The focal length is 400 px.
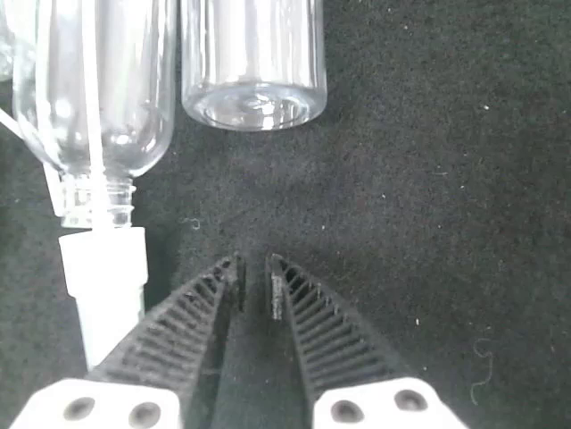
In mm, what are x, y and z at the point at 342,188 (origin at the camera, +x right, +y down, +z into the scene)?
(25, -9, 159)

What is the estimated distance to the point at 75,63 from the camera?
121 mm

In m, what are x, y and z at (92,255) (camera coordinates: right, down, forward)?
(-0.060, 0.014, 0.130)

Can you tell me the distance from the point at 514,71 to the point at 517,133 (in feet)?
0.084

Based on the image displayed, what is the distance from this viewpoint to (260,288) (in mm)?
158

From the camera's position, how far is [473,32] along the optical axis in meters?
0.164

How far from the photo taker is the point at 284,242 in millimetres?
157

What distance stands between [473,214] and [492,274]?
0.96 inches

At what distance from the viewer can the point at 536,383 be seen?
155 mm

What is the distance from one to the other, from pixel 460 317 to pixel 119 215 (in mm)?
130

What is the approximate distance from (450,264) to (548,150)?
60 millimetres

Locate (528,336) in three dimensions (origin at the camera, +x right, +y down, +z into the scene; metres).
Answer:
(0.096, 0.049, 0.156)

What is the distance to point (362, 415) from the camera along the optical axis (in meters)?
0.075

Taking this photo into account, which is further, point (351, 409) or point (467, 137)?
point (467, 137)

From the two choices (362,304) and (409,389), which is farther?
(362,304)

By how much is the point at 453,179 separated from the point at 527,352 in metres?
0.072

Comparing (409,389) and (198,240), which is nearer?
(409,389)

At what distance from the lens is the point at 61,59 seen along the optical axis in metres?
0.121

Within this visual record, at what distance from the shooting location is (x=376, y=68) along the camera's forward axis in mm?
162

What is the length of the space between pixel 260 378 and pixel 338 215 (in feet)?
0.227

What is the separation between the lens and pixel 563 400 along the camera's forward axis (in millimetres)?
155
